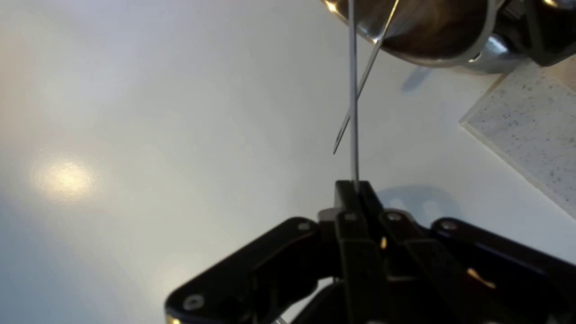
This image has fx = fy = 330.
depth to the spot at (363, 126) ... 41.2 cm
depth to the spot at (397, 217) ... 12.6 cm
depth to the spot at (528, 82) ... 37.3 cm
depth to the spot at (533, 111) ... 37.5 cm
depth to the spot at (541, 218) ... 38.2 cm
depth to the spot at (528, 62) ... 37.1 cm
